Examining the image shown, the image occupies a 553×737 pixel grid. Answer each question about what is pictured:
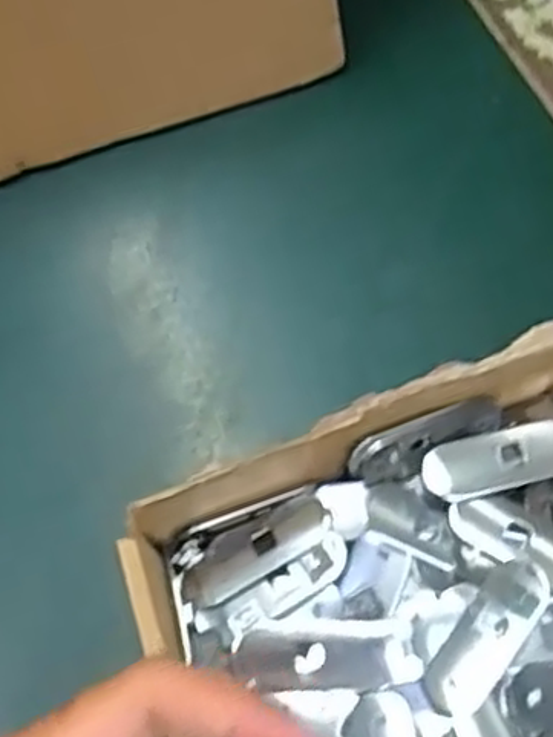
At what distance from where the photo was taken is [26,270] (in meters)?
0.38

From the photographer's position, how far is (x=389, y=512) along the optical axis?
0.31 meters

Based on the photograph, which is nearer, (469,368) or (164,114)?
(469,368)

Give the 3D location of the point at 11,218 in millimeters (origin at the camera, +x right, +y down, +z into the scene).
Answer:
(-103, -60, 386)

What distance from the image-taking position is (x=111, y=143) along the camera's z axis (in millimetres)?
395

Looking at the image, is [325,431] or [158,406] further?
[158,406]

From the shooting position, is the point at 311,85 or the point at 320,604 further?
the point at 311,85

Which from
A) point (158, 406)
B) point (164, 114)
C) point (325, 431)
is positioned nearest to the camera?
point (325, 431)

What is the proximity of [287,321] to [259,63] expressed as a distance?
0.356 feet

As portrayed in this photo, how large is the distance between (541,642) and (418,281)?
14.6 cm

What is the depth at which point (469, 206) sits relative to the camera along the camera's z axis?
0.38 meters

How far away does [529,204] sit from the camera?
377mm

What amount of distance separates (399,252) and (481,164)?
0.05 m

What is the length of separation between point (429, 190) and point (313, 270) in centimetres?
6.0

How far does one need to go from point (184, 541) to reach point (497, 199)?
184 mm

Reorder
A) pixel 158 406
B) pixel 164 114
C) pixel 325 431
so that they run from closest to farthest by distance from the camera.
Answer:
pixel 325 431
pixel 158 406
pixel 164 114

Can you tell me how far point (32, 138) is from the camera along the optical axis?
0.38 meters

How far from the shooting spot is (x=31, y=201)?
0.39m

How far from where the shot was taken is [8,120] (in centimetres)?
37.4

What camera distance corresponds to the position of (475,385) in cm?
29.8

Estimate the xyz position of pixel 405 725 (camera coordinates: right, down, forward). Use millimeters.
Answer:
(38, 104, 285)

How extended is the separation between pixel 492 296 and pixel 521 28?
0.14 meters

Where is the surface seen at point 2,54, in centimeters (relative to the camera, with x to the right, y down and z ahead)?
(-9.9, -11.5, 35.4)
